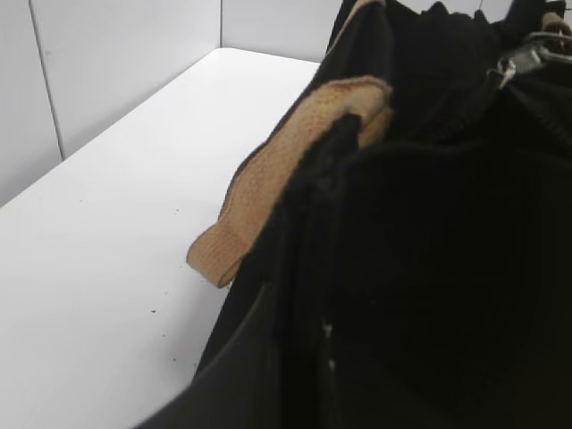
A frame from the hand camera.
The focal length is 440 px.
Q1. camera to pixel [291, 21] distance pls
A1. 66.8 cm, roughly.

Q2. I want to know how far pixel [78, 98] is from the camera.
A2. It's about 41.1 cm away.

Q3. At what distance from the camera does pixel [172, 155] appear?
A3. Approximately 41.1 cm.

